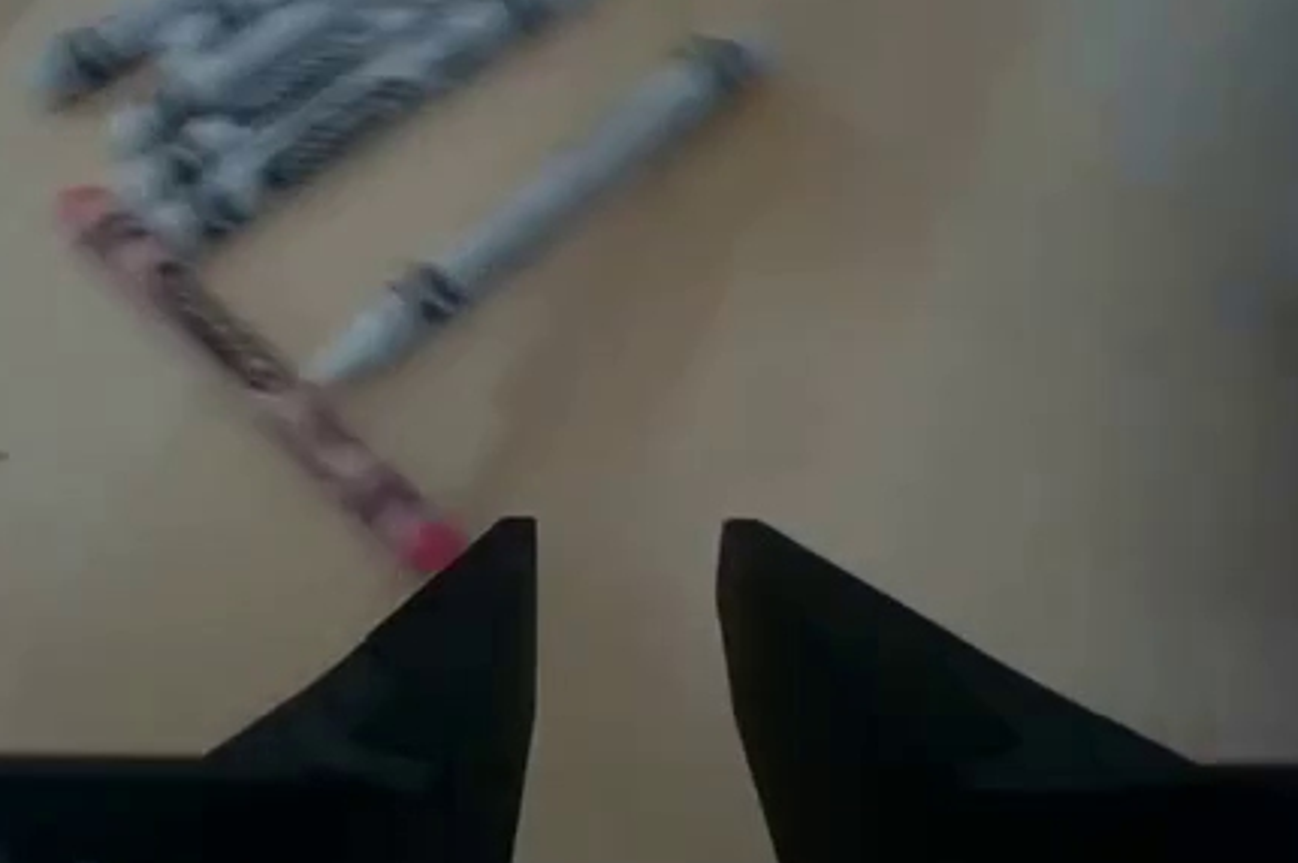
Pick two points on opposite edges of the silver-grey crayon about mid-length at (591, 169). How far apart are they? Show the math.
True size ≈ 9.3 cm
Edge pixels: (326, 385), (745, 44)
Apparent size = sqrt((745 - 326)^2 + (385 - 44)^2) = 540 px
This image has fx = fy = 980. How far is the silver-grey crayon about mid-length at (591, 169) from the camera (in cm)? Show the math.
Depth = focal length * true size / apparent size = 980 * 9.3 / 540 = 16.9 cm
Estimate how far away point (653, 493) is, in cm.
15.2
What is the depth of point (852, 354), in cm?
15.7
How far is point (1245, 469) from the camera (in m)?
0.15
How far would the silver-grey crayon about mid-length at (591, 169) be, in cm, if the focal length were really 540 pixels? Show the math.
Depth = focal length * true size / apparent size = 540 * 9.3 / 540 = 9.3 cm
